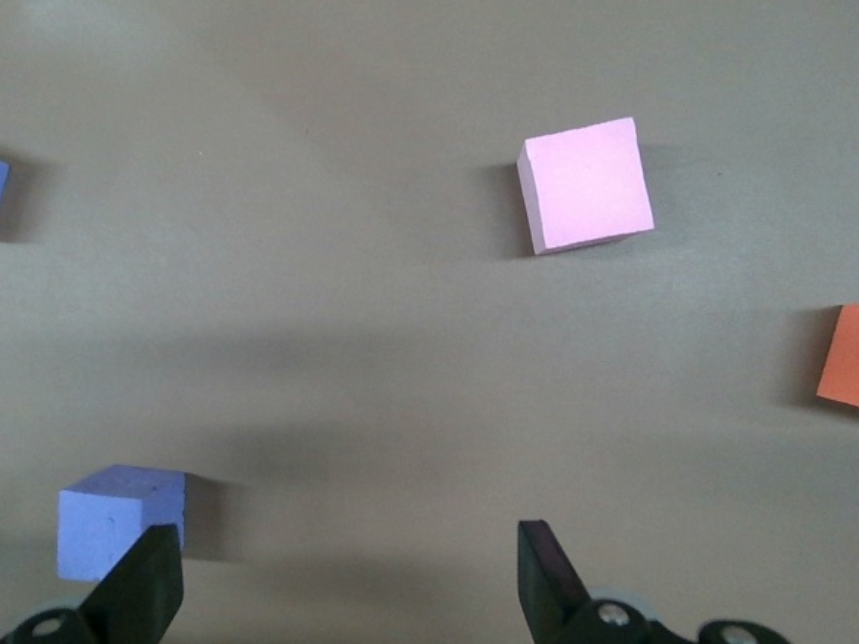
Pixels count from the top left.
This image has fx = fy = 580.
Prompt: If the camera pans left, will the purple block near (107, 510) drift toward the middle of the frame?
Response: yes

Prompt: From the camera's view, does putting your hand on the right side of the pink block near (581, 176) and pushing move the pink block near (581, 176) toward the purple block near (107, 510)?
Response: yes

Prompt: After applying np.flipud to the image, which would appear higher, the pink block near (581, 176) or the purple block near (107, 510)?
Response: the purple block

Prompt: Scanning the photo from top to bottom, which of the pink block near (581, 176) or the purple block near (107, 510) would you reach first?
Response: the pink block

